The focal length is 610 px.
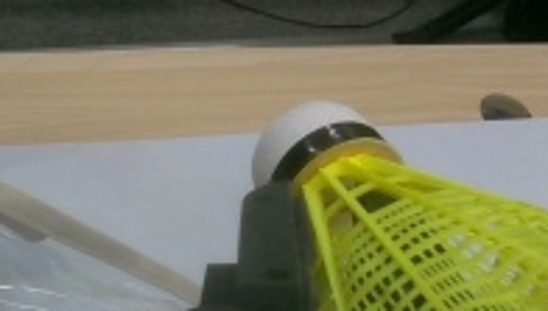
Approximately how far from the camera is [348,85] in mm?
507

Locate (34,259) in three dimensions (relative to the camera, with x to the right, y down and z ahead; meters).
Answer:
(-0.133, 0.058, 0.332)

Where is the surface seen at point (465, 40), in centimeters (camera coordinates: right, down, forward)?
(50.8, -30.2, 163.6)

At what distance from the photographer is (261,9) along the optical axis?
1564 millimetres

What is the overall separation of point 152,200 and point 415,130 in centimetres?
20.6

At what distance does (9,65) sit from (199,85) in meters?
0.139

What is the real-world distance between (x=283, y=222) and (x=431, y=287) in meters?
0.025

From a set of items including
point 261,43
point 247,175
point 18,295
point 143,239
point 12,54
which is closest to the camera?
point 18,295

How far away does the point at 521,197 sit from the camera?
445 mm

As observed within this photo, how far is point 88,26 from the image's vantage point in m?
1.399

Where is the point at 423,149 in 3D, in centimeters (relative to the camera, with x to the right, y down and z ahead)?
(11.0, -0.4, 44.9)

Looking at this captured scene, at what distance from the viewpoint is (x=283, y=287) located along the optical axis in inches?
3.10

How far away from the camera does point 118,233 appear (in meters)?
0.357

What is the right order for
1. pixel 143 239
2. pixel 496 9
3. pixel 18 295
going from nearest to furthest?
pixel 18 295
pixel 143 239
pixel 496 9

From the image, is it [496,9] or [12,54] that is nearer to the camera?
[12,54]

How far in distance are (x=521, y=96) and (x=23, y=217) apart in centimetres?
46.5

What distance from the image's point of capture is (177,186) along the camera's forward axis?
1.265 feet

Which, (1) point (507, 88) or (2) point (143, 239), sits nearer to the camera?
(2) point (143, 239)

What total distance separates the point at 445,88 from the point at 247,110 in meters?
0.182

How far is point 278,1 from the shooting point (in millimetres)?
1599

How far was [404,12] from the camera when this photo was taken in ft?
5.535

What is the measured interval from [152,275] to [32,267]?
10.1 centimetres
